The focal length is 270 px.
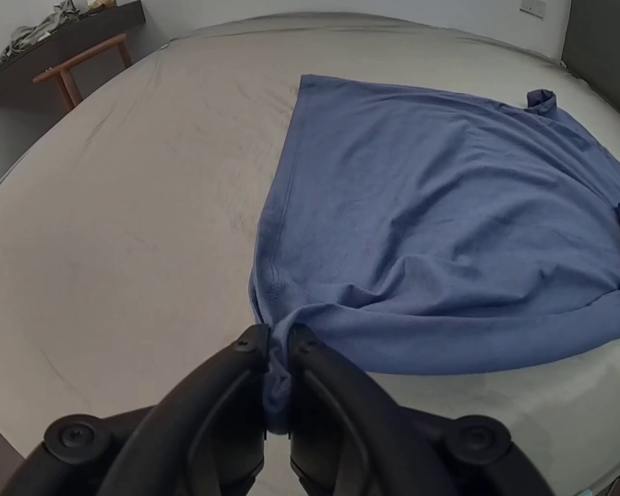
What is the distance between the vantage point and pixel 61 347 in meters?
0.164

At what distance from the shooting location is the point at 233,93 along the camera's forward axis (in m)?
0.417

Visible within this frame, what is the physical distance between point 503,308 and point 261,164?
0.902 feet

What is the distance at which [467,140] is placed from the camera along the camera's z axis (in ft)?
1.079

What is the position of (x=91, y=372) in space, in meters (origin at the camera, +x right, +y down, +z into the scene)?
(-0.169, 0.109, 0.158)

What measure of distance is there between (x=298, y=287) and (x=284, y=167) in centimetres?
15.1

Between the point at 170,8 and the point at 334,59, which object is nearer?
the point at 334,59

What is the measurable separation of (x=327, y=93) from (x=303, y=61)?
20.0 centimetres

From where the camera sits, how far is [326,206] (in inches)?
10.03

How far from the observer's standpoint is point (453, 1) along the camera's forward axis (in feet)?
2.555

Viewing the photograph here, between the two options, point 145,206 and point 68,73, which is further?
point 68,73

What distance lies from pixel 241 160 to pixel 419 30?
1.014 meters

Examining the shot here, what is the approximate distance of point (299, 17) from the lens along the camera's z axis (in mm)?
877

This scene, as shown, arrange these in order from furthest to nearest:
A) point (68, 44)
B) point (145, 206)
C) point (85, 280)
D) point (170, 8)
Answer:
point (170, 8) → point (68, 44) → point (145, 206) → point (85, 280)

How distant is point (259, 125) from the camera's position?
1.138 feet

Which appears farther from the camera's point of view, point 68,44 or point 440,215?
point 68,44

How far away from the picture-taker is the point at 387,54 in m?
0.556

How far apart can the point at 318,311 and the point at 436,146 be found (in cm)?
28.5

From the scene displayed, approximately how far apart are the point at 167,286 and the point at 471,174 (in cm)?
34.0

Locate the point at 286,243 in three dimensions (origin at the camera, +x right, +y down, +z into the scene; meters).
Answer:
(-0.020, -0.004, 0.229)

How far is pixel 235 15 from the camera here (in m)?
0.915

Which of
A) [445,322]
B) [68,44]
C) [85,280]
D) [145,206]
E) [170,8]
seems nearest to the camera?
[445,322]

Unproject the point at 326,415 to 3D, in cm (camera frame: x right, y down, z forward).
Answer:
(0.6, 5.1, 7.3)
